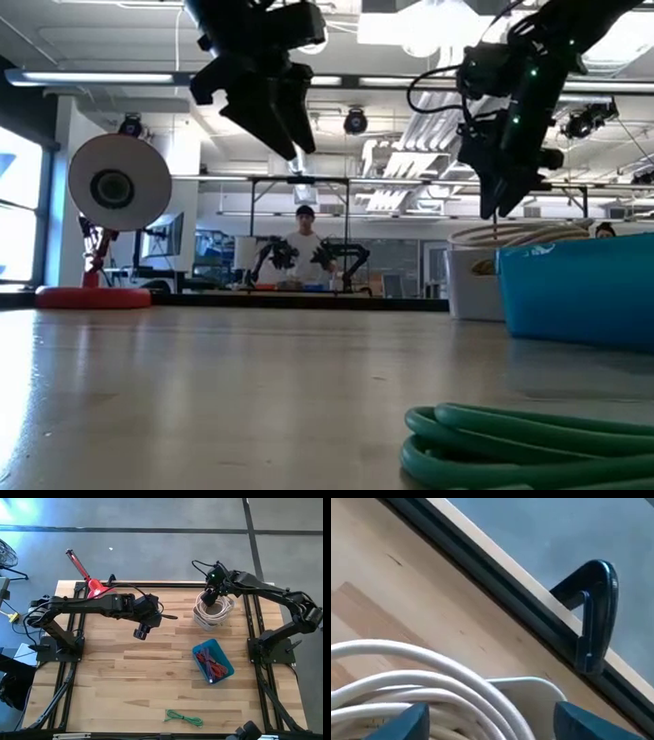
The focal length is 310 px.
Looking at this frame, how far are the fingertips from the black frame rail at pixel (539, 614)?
16.9 cm
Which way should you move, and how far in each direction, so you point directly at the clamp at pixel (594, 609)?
9.4 cm to the right, 0.7 cm up
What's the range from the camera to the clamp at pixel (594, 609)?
25.3 cm
